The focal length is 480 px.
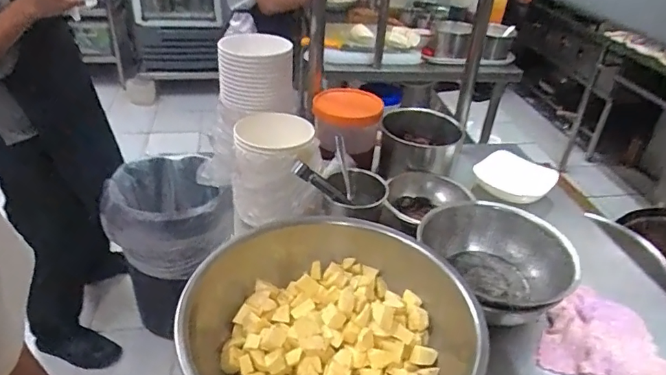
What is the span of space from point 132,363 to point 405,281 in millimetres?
1322

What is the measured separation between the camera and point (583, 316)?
2.337 feet

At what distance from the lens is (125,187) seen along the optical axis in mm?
1664

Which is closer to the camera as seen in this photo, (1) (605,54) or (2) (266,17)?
(2) (266,17)

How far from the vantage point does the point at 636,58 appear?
6.917 feet

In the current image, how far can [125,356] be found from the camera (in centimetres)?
166.8

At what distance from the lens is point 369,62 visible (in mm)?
1697

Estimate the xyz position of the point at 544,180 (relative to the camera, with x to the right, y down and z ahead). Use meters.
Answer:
(0.452, -0.014, 1.031)

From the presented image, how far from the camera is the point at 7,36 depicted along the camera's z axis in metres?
1.245

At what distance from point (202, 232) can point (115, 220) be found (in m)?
0.293

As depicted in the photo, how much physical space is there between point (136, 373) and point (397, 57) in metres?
1.412

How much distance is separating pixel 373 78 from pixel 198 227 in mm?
804

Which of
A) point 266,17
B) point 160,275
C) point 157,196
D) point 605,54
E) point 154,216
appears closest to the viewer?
point 154,216

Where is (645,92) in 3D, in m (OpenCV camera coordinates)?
(1.438, -0.437, 2.223)

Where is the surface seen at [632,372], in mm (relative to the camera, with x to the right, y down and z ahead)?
(395, 244, 637)

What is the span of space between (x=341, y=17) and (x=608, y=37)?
133.8 centimetres

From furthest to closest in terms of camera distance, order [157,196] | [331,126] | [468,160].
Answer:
[157,196], [468,160], [331,126]

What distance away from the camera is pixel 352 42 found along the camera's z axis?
73.25 inches

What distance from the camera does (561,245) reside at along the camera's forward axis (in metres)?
0.755

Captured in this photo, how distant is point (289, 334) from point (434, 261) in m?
0.219

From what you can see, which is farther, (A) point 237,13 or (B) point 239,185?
(A) point 237,13

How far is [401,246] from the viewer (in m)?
0.692

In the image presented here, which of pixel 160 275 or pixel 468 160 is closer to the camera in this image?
pixel 468 160
